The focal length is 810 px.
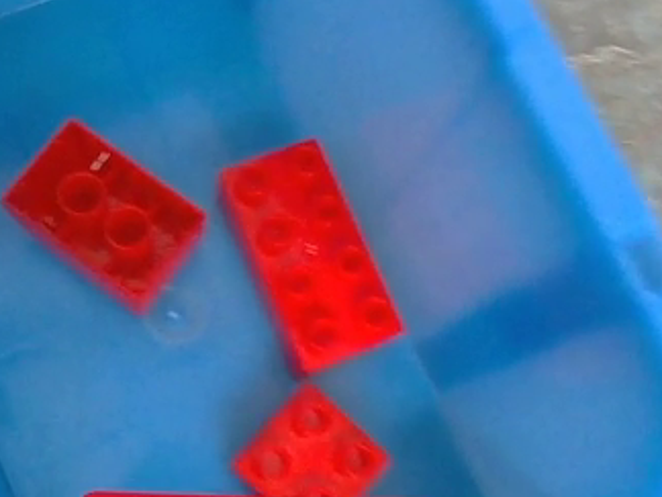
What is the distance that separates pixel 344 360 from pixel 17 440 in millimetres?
98

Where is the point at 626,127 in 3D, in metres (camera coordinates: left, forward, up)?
(-0.102, 0.294, 0.041)

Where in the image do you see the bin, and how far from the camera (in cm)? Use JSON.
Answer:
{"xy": [599, 189], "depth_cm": 15.1}

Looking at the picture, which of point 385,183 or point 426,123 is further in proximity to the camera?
point 385,183

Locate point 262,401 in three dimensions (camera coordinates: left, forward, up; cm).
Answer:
(2.0, 23.5, -4.5)

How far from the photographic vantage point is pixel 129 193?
8.90 inches

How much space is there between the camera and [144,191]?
0.225 m

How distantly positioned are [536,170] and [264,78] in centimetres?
12.4

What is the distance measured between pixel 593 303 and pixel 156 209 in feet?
0.401

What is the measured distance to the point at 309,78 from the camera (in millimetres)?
233

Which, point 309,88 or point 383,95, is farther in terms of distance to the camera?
point 309,88

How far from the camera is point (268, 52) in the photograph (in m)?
0.256

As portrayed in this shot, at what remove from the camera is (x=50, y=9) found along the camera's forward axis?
0.827 feet

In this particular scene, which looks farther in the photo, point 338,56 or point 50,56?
point 50,56

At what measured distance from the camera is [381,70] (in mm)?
196

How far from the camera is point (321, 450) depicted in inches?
8.58

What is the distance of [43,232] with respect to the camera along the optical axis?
22.0 centimetres

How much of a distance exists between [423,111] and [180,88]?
102mm
